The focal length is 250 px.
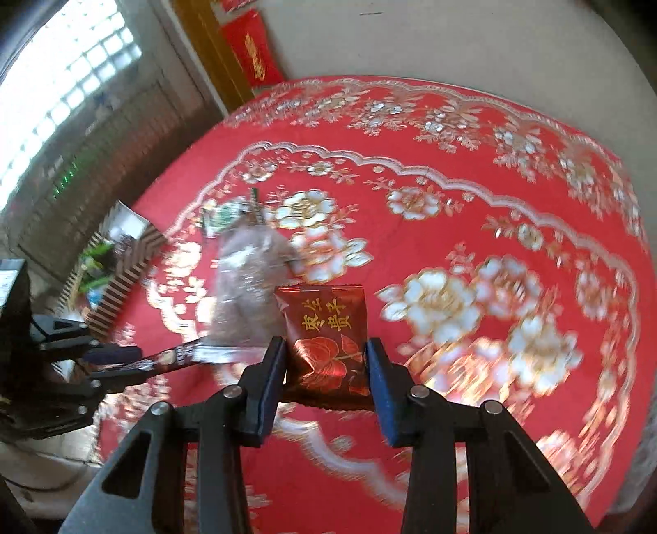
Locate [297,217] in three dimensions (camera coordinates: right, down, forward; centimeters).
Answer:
(-2.9, -6.1, 25.3)

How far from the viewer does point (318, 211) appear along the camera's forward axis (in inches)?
9.83

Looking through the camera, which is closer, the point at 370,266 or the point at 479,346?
the point at 479,346

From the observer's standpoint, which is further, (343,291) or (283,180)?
(283,180)

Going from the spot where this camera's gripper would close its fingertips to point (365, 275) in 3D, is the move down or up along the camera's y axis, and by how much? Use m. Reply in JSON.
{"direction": "up", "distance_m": 0.038}

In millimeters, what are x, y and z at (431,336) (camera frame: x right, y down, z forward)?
(75, 42, 166)

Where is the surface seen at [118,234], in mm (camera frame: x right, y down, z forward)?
(-393, -81, 353)

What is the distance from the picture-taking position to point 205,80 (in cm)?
53.6

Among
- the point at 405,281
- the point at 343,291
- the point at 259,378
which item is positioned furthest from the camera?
the point at 405,281

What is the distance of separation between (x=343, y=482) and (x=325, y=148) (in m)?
0.356

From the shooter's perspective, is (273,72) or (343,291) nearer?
(343,291)

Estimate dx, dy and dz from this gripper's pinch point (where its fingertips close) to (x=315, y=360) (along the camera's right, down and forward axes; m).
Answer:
(-0.006, -0.001, -0.025)

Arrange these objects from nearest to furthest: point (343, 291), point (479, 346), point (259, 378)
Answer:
point (259, 378), point (343, 291), point (479, 346)

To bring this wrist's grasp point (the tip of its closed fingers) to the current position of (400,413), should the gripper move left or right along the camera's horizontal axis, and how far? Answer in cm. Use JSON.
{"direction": "right", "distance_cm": 2.2}

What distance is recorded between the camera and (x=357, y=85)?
1.330 ft

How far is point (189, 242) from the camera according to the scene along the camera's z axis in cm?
28.4

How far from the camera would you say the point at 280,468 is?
0.473 ft

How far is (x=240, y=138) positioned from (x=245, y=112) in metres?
0.148

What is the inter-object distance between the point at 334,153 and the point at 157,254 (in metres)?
0.277

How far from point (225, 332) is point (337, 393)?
0.369 feet

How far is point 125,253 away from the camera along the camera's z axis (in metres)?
0.280

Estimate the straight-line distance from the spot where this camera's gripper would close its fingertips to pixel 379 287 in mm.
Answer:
82

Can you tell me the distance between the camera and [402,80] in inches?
15.09

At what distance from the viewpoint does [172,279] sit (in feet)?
0.862

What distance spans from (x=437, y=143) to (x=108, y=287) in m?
0.469

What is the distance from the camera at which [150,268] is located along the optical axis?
28.8cm

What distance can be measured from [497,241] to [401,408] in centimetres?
18.5
